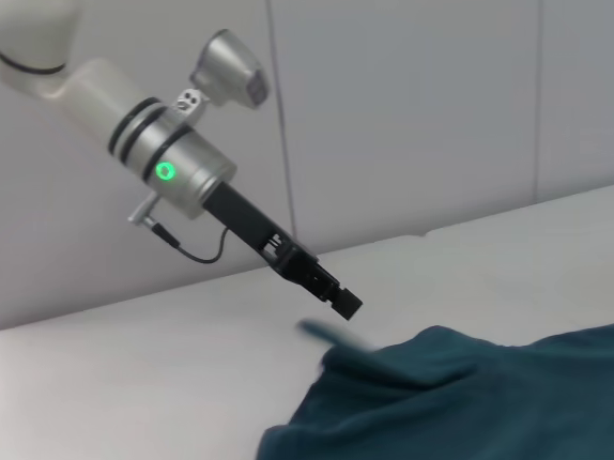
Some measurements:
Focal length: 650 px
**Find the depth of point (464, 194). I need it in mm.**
922 millimeters

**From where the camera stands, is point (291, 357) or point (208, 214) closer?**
point (291, 357)

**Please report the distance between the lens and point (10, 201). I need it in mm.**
756 millimeters

